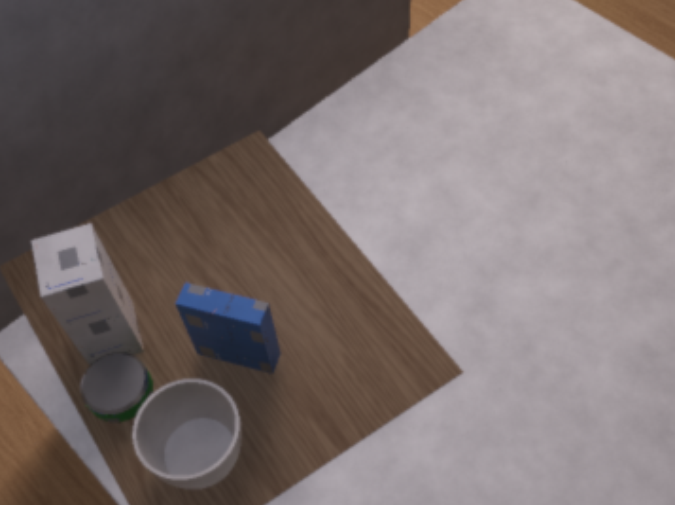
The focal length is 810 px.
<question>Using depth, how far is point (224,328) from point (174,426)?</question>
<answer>14.6 centimetres</answer>
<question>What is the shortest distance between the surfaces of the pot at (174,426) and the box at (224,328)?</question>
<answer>6.3 centimetres</answer>
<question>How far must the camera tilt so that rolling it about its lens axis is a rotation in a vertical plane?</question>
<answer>56°</answer>
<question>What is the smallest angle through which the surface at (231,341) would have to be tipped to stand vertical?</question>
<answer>0°</answer>
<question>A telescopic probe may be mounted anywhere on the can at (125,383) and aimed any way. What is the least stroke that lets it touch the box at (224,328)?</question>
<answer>6.5 centimetres</answer>
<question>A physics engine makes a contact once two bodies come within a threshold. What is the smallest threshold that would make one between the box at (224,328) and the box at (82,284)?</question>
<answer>7.1 centimetres</answer>
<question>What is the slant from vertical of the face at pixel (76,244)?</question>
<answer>90°</answer>
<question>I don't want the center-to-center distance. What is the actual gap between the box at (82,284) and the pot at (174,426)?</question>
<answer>10.3 centimetres</answer>
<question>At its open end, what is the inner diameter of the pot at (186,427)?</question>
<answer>11.4 centimetres</answer>
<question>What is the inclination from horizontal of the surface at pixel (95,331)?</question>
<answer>90°</answer>
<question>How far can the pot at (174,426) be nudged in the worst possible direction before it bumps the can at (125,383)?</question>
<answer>3.7 centimetres</answer>
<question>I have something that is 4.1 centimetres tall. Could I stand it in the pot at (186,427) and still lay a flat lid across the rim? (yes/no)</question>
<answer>Yes</answer>
